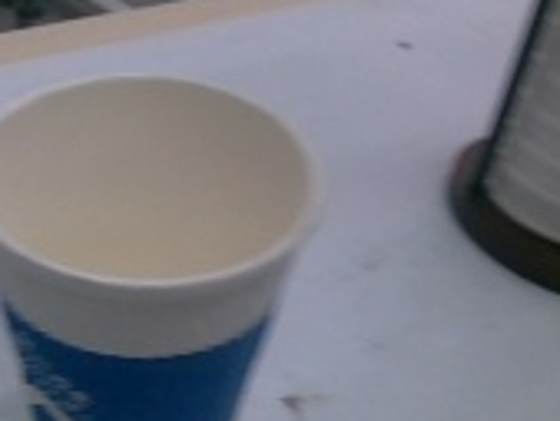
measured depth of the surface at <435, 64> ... 0.44 m
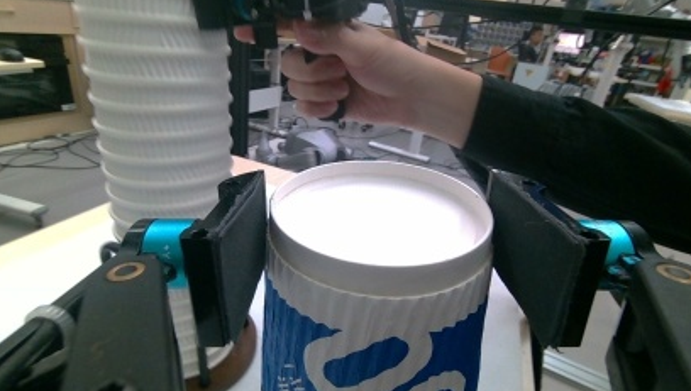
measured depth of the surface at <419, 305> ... 0.08 m
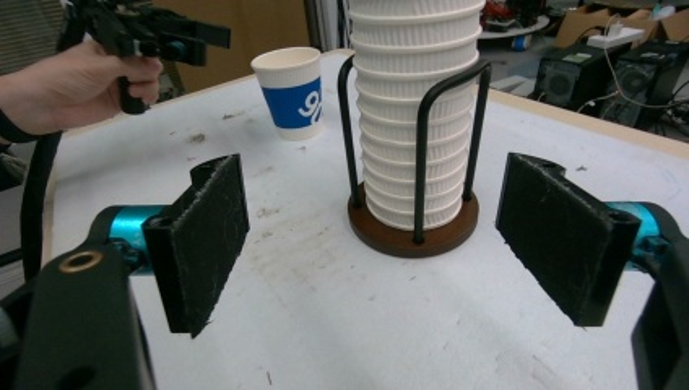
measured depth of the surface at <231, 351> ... 0.22 m
